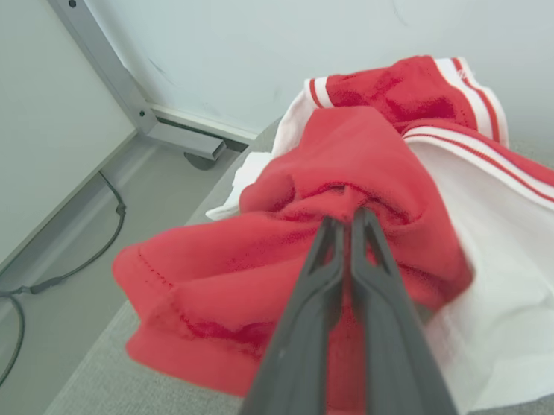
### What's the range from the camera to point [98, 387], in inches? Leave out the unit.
9.3

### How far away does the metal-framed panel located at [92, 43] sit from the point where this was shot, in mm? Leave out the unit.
628

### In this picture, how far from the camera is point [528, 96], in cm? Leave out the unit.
35.6

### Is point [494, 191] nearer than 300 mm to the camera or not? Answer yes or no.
Yes.

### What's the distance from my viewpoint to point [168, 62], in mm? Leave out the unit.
668

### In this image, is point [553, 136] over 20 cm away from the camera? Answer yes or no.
Yes.

